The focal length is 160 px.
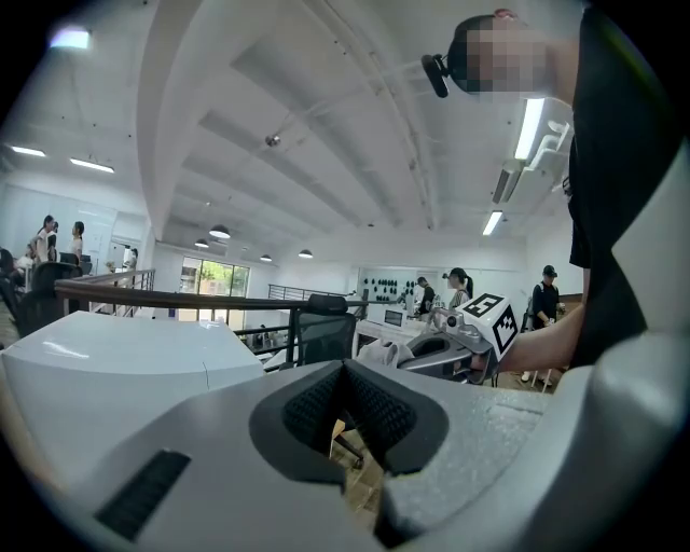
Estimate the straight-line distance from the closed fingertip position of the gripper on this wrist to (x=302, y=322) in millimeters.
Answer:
1246

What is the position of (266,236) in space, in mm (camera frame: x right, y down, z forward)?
(-3332, -1678, 6482)

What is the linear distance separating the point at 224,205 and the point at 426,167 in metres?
5.468

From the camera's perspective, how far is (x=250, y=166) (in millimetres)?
2880

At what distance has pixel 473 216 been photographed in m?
3.553

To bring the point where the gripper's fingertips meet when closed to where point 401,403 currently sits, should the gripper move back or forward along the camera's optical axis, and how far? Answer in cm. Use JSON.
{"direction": "back", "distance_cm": 5.7}

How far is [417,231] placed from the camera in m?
4.882

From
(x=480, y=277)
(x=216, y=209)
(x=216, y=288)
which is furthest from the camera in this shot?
(x=216, y=288)

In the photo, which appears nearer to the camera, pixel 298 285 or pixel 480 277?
pixel 480 277

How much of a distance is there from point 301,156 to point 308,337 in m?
3.237

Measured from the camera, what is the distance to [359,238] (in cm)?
573.1

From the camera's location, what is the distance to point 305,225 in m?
5.787

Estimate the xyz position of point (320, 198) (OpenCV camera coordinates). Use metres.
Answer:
(-0.630, -2.022, 4.016)

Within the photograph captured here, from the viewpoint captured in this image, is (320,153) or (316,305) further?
(320,153)

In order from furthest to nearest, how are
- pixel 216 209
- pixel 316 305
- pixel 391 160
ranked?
pixel 216 209 > pixel 391 160 > pixel 316 305

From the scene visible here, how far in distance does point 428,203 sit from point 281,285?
20.576 feet

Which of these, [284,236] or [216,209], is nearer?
[216,209]

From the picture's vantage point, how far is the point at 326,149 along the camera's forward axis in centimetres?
249.0

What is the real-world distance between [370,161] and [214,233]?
3.815 m

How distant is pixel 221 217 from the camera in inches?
182.83

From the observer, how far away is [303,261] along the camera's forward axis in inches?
264.68

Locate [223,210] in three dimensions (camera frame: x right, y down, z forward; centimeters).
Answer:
(-395.9, -213.3, 440.6)

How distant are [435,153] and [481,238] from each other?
10.630 feet

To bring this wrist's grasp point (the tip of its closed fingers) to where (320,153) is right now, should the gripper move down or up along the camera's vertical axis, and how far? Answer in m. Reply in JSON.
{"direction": "up", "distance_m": 2.346}

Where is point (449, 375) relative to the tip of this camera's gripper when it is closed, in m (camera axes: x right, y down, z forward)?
(0.136, 0.085, 0.072)

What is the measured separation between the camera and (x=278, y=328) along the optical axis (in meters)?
1.284

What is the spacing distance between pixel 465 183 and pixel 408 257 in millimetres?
2683
